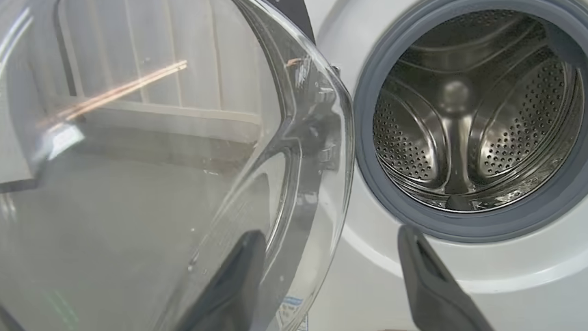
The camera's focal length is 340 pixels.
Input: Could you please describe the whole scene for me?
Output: The view shows the front of a white washing machine with its clear, rounded door swung out on the left. On the right, a grey rubber seal surrounds a shiny, perforated metal drum that looks empty. Two dark gripper fingers reach in from the bottom edge.
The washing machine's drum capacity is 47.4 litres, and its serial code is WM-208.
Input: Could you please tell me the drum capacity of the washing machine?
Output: The drum capacity is 47.4 litres.
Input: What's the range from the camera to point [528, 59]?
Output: 58.9 cm from the camera.
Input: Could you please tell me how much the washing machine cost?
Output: Sorry, I can't tell from the photo.
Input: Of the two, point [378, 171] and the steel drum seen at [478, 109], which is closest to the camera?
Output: Point [378, 171] is closer.
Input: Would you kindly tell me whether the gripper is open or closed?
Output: The gripper is open.
